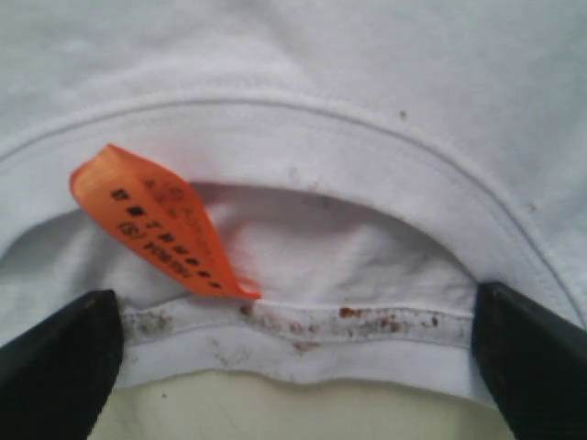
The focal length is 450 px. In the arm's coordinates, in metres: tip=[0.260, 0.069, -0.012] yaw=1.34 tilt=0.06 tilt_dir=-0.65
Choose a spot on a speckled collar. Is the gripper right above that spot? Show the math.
Speckled collar: at (303, 321)
Spot straight below the gripper: (298, 319)
Gap right in the picture: about 0.001 m
Gap up in the picture: about 0.000 m
Picture right, in the arm's axes = (cos(yaw), sin(yaw)) = (cos(1.34), sin(1.34)) = (0.229, 0.973)
Picture up, in the arm's axes = (-sin(yaw), cos(yaw)) = (-0.973, 0.229)
Move = gap right * picture right + gap up * picture up = 0.001 * (0.229, 0.973) + 0.000 * (-0.973, 0.229) = (0.000, 0.001) m
Target = tip + move = (0.260, 0.069) + (0.000, 0.001) = (0.260, 0.070) m
Distance to move = sqrt(0.000^2 + 0.001^2) = 0.001 m
Lined up (within 0.02 m)? 0.001 < 0.02, so yes
